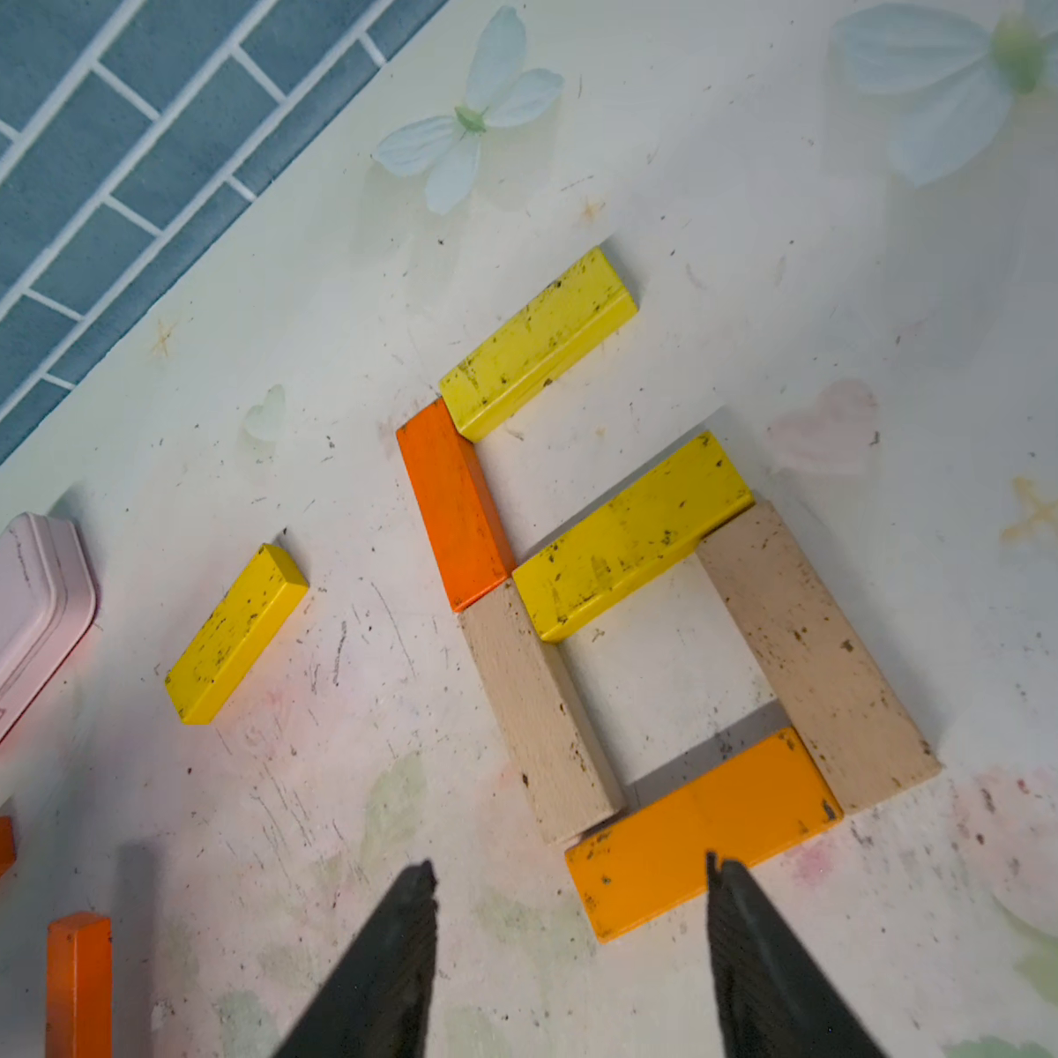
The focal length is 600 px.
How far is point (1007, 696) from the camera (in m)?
0.173
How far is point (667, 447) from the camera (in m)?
0.235
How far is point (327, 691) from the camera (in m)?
0.286
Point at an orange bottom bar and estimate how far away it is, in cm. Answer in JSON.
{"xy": [700, 833], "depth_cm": 18.8}
